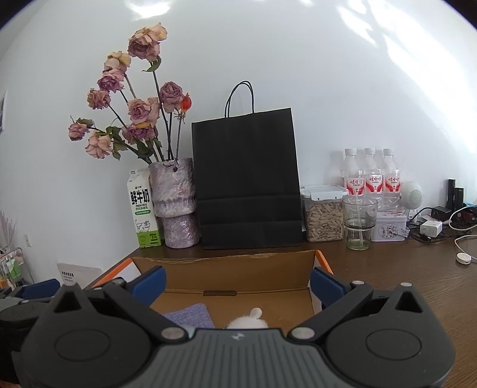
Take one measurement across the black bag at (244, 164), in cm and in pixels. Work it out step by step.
True span: about 24.4 cm
Edge pixels: (194, 169), (296, 160)
Span in pixels = sqrt((296 - 194)^2 + (169 - 160)^2) = 102 px
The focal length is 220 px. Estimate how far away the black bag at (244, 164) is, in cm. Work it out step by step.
Distance = focal length * true span / span in pixels = 220 * 24.4 / 102 = 52.6 cm
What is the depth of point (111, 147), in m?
0.486
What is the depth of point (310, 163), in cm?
57.9
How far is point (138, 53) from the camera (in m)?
0.311
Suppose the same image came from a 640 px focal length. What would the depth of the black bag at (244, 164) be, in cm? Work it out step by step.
Distance = focal length * true span / span in pixels = 640 * 24.4 / 102 = 153.1 cm
